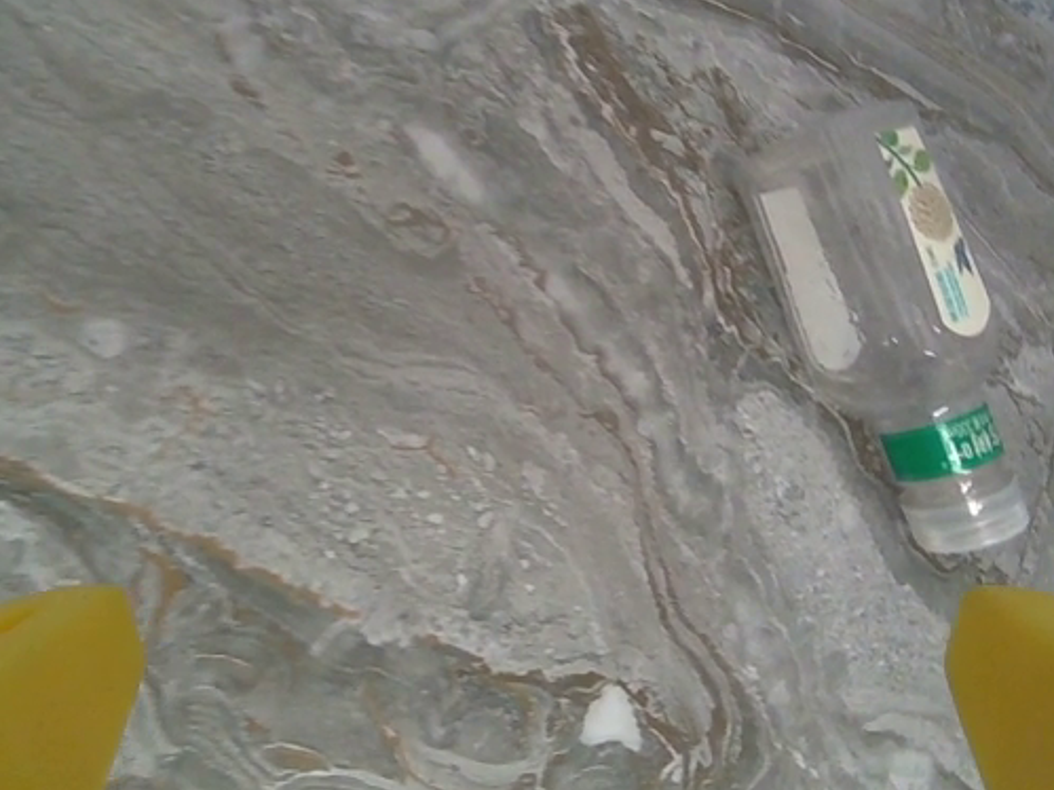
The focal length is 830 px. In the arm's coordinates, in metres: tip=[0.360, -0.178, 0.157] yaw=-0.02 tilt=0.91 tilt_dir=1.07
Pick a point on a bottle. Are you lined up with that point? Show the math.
Bottle: pixel (873, 267)
Where the gripper would land if it went straight down: (259, 618)
Gap right in the picture ≈ 0.184 m
Gap up in the picture ≈ 0.114 m
Picture right, in the arm's axes = (cos(yaw), sin(yaw)) = (cos(-0.02), sin(-0.02)) = (1.000, -0.020)
Picture up, in the arm's axes = (-sin(yaw), cos(yaw)) = (0.020, 1.000)
Move = gap right × picture right + gap up × picture up = 0.184 × (1.000, -0.020) + 0.114 × (0.020, 1.000) = (0.186, 0.110) m
Goal = tip + move = (0.360, -0.178) + (0.186, 0.110) = (0.546, -0.068) m
Length of the move = √(0.186² + 0.110²) = 0.216 m
Lined up (within 0.02 m)? 0.216 ≥ 0.02, so no
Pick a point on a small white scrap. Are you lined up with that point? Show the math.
Small white scrap: pixel (611, 717)
Where the gripper would land if it went straight down: (259, 618)
Gap right in the picture ≈ 0.106 m
Gap up in the picture ≈ -0.029 m
Picture right, in the arm's axes = (cos(yaw), sin(yaw)) = (cos(-0.02), sin(-0.02)) = (1.000, -0.020)
Picture up, in the arm's axes = (-sin(yaw), cos(yaw)) = (0.020, 1.000)
Move = gap right × picture right + gap up × picture up = 0.106 × (1.000, -0.020) + (-0.029) × (0.020, 1.000) = (0.105, -0.031) m
Goal = tip + move = (0.360, -0.178) + (0.105, -0.031) = (0.465, -0.209) m
Length of the move = √(0.105² + (-0.031)²) = 0.109 m
Lined up (within 0.02 m)? 0.109 ≥ 0.02, so no
